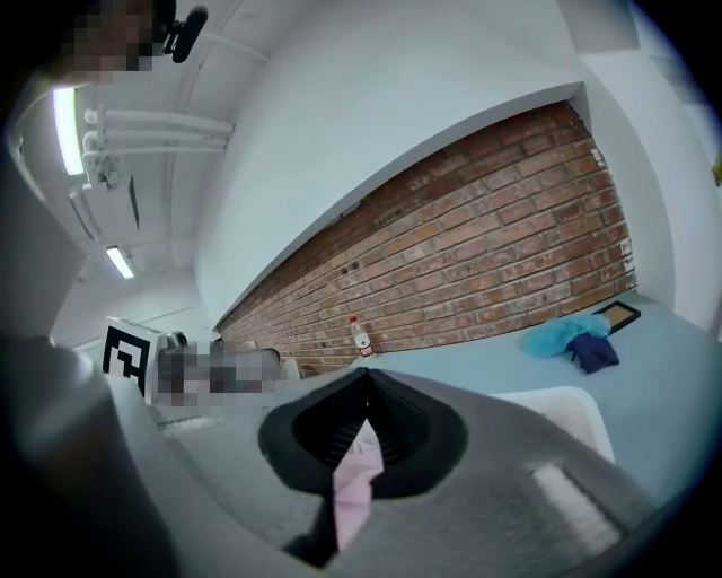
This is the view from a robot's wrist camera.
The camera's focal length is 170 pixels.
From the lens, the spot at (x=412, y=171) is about 55 cm away.
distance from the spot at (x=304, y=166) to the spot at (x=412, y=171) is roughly 46 cm
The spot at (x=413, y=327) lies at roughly 69 cm from the camera.
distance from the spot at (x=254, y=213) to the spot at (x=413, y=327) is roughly 113 cm
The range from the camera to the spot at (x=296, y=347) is 125 cm.
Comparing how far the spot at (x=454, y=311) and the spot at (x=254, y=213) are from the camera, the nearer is the spot at (x=454, y=311).
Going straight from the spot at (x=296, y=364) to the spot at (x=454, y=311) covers 104 cm.
